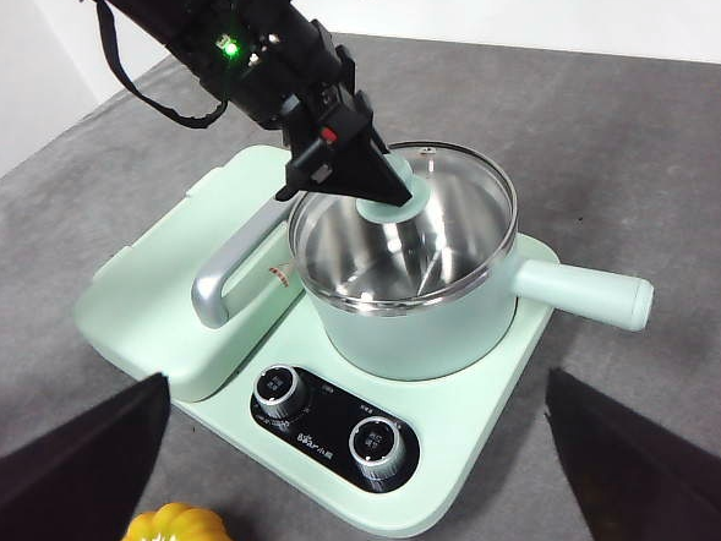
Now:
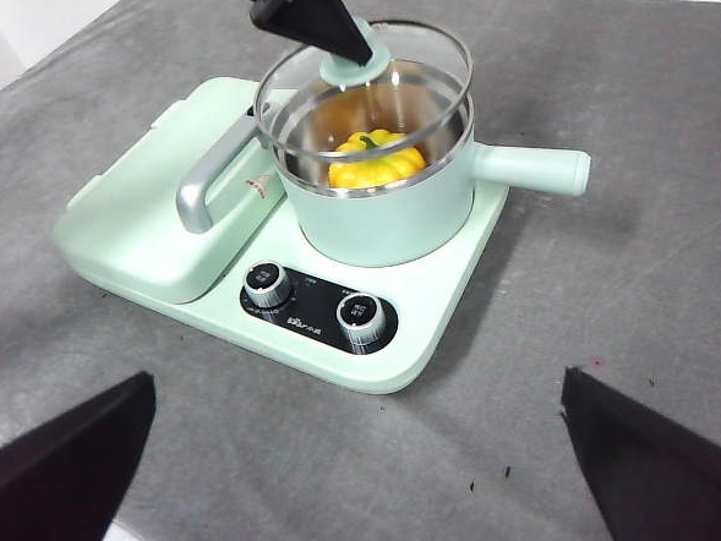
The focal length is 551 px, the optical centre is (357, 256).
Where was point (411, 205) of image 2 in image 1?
[443, 322]
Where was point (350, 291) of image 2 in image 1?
[369, 410]
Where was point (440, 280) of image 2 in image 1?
[471, 406]
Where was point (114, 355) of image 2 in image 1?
hidden
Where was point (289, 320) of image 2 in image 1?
[300, 436]
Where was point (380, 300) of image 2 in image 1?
[399, 429]
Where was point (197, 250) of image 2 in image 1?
[209, 347]
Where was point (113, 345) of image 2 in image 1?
hidden
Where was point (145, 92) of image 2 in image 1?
[192, 146]
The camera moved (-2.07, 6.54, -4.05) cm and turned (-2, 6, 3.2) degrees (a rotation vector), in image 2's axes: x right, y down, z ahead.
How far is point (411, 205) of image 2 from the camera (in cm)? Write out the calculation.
Match in image 1: (443, 322)
Lens distortion: small
Without the rotation = (443, 322) rotated by (2, -6, -3.2) degrees = (387, 299)
Disparity in y = 299 − 205 = 94 px
Pixels from centre = 299 − 256 = 43 px
Depth = (focal length × move down − pixels from centre × move ahead) ÷ disparity = (551 × 6.54 − 43 × (-4.05)) ÷ 94 = (3603.54 − (-174.15)) ÷ 94 = 3777.69 ÷ 94 = 40.2 cm
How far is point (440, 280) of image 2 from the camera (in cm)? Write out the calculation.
Match in image 1: (471, 406)
Lens distortion: small
Without the rotation = (471, 406) rotated by (2, -6, -3.2) degrees = (419, 378)
Disparity in y = 378 − 280 = 98 px
Pixels from centre = 378 − 256 = 122 px
Depth = (focal length × move down − pixels from centre × move ahead) ÷ disparity = (551 × 6.54 − 122 × (-4.05)) ÷ 98 = (3603.54 − (-494.1)) ÷ 98 = 4097.64 ÷ 98 = 41.8 cm
